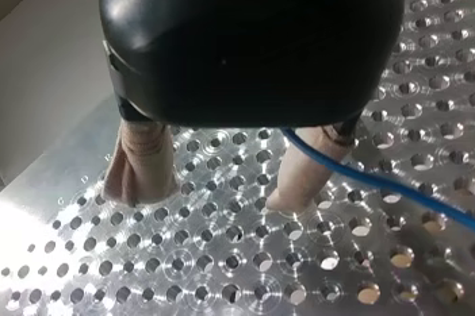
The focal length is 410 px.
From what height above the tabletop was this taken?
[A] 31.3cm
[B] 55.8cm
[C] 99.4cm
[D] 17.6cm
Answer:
[D]
